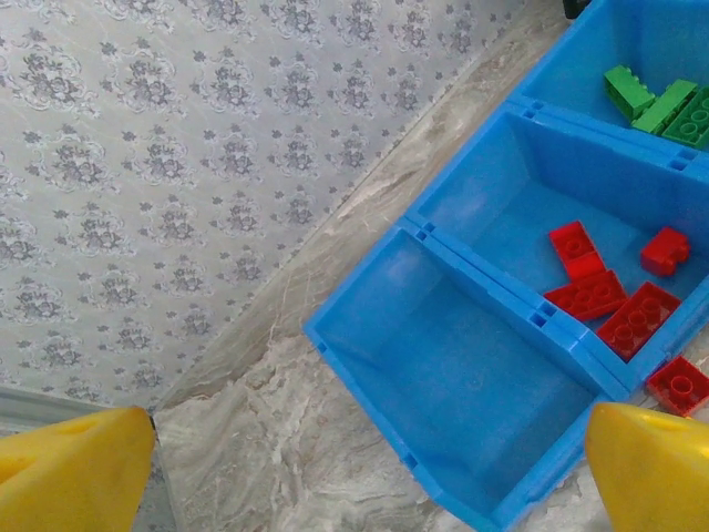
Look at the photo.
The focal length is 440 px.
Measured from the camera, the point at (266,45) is 500 mm away.
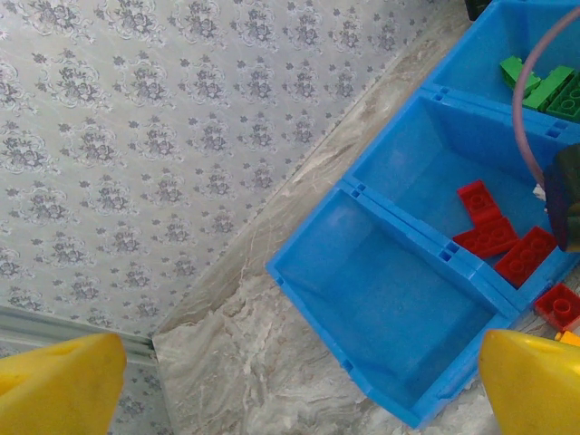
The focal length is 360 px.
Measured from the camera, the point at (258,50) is 553 mm away.
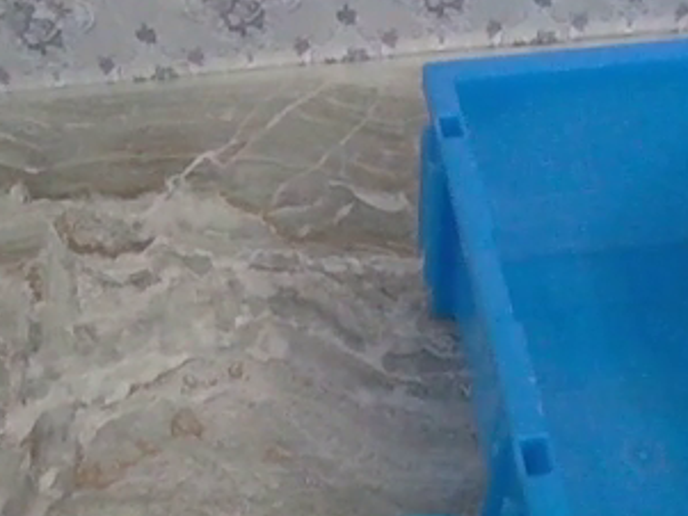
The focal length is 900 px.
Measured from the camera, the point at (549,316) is 407 mm away.
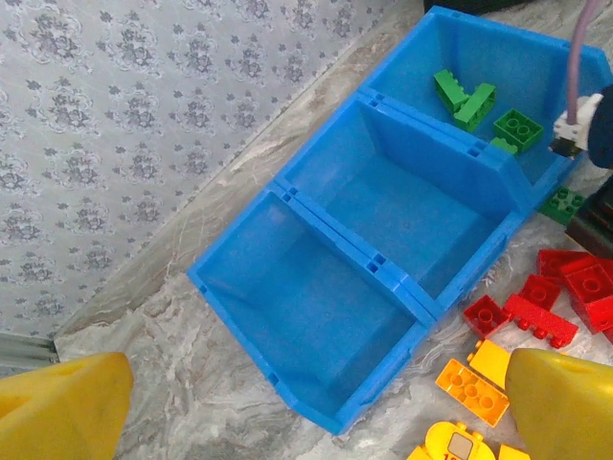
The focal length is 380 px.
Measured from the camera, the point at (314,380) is 424 mm away.
